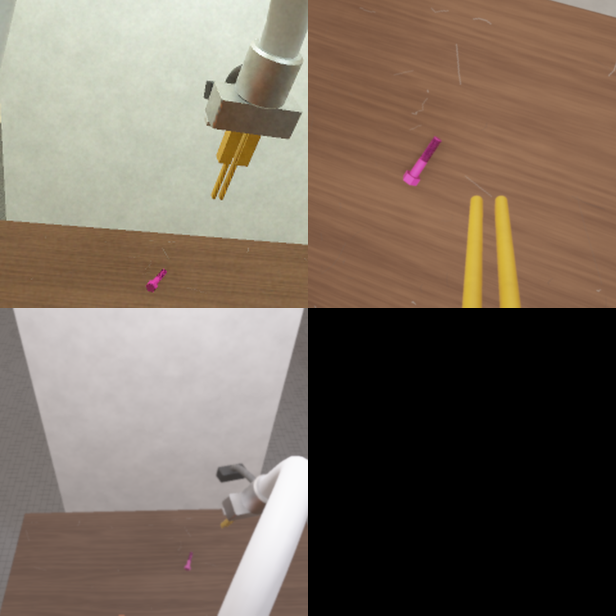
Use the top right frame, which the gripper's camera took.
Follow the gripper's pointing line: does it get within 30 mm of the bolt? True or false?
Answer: False.
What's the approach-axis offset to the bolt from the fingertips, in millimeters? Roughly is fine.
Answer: 113
